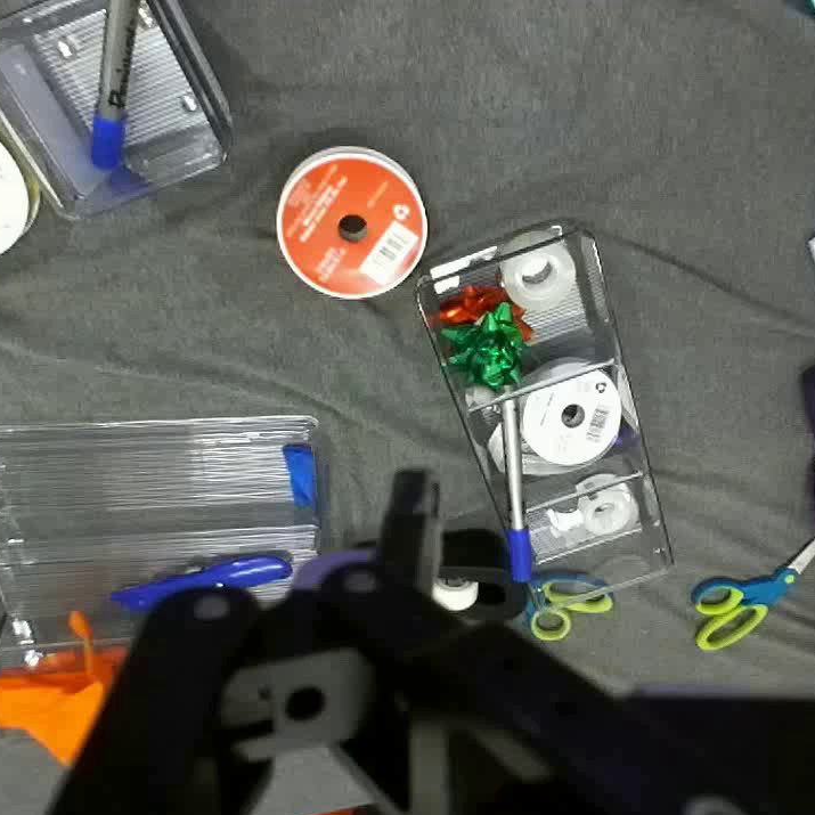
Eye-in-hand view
### To have a horizontal scan of the image reach the blue marker at <109, 121> before the spool at <348, 212>, should it begin at the left or right edge?
left

### If a flashlight at the blue marker at <109, 121> were aimed straight at the spool at <348, 212>, which way across the photo would its beam point, left or right?
right

